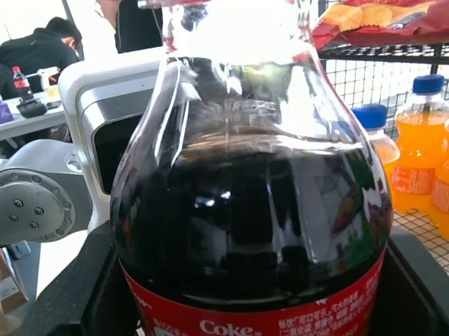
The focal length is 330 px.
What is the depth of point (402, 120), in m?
0.361
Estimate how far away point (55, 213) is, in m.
0.203
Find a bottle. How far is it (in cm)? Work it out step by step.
Position in the image: (421, 119)
Endpoints: (403, 212), (433, 75)
Size in pixels = √((433 − 403)² + (212 − 75)²) = 140 px
Real size ≈ 15.5 cm
Depth = focal length × real size / size in pixels = 330 × 15.5 / 140 = 36.5 cm
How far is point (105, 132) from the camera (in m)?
0.100
